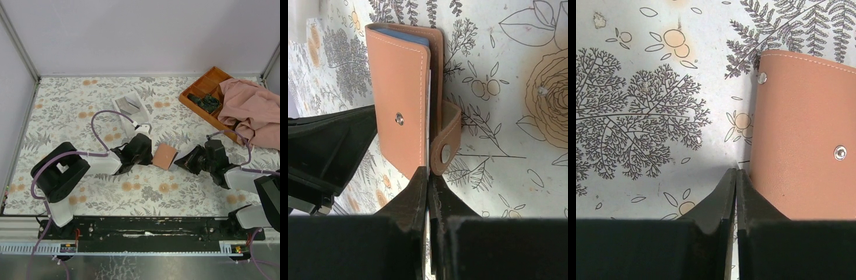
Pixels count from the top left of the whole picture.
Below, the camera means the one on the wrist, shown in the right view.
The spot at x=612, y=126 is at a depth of 13.6 centimetres.
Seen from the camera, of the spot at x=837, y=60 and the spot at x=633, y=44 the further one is the spot at x=837, y=60.
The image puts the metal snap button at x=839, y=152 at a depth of 14.3 centimetres.
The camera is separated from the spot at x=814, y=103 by 13.8 centimetres.
